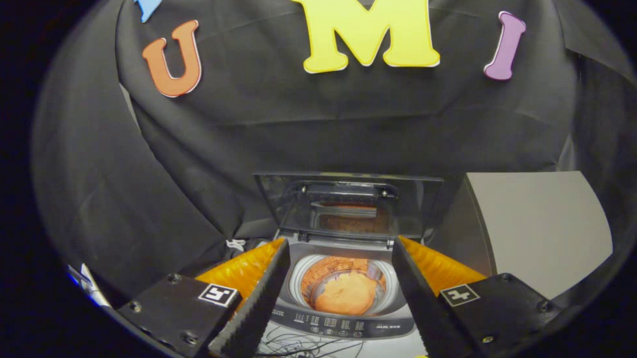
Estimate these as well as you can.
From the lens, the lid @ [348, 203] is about 393 millimeters away.
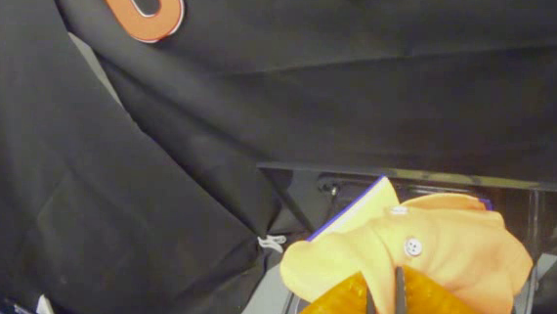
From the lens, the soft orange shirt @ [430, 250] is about 120 millimeters away.
